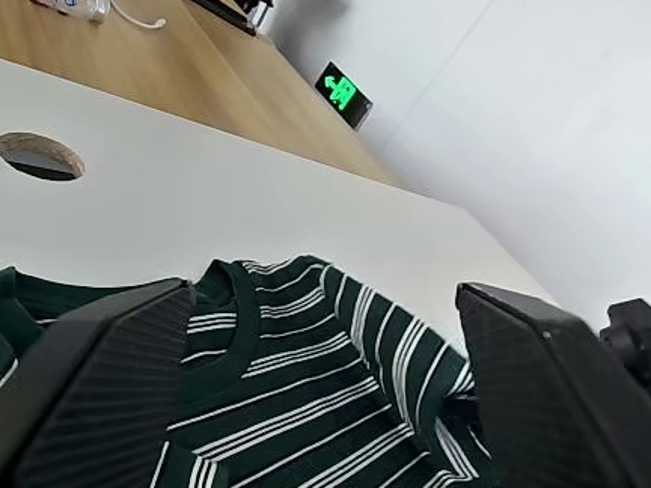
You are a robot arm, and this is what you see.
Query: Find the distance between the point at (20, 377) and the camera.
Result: approx. 0.06 metres
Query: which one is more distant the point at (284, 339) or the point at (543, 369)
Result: the point at (284, 339)
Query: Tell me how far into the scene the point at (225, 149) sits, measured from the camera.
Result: approx. 0.47 metres
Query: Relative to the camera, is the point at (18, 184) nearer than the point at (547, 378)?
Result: nope
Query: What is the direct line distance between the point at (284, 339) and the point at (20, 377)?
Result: approx. 0.24 metres
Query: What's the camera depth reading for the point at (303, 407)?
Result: approx. 0.26 metres
